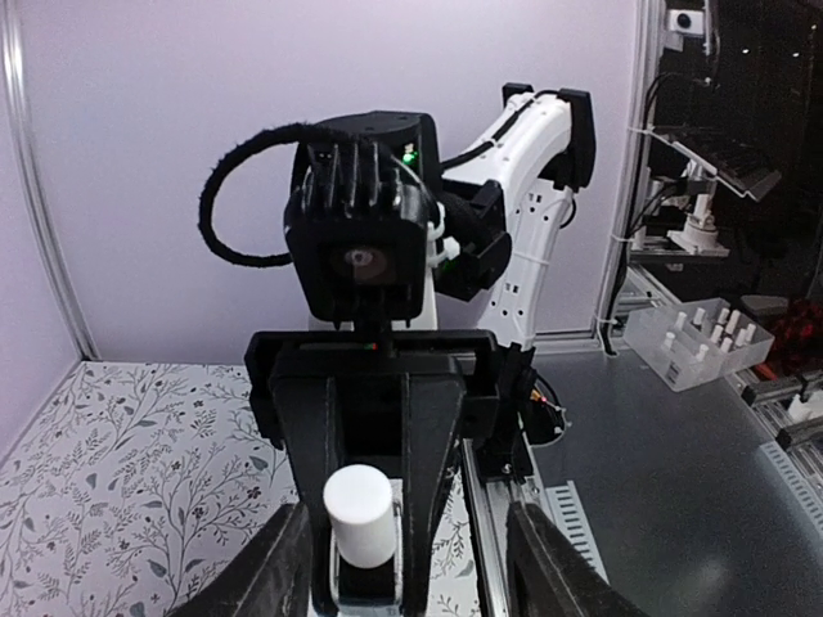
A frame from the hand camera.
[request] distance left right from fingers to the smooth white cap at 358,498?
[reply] 1.1 cm to the left
